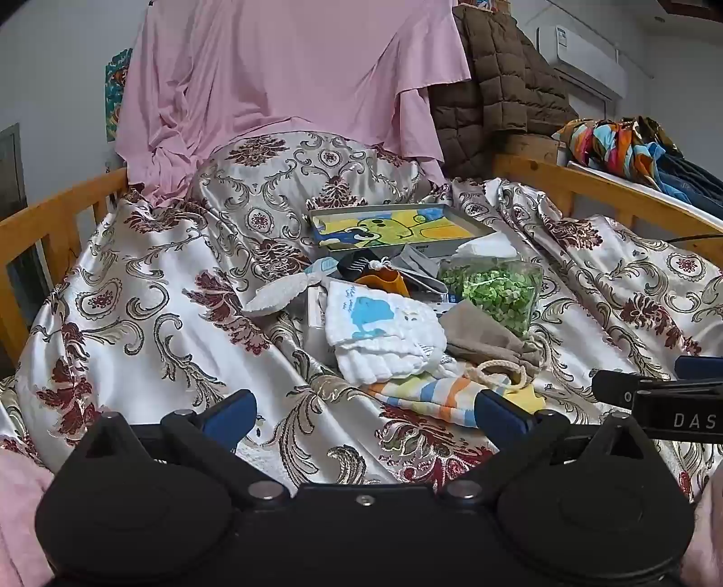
Q1. How far is pixel (514, 260) from where the picture was taken?
A1. Estimated at 45.6 centimetres.

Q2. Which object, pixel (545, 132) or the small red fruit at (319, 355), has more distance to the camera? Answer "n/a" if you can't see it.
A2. n/a

Q3. Is there a pink sheet in this image?
A3. Yes.

Q4. Check whether the camera can see a shiny floral bedspread.
A4. Yes.

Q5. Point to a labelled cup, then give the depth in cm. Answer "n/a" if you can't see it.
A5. n/a

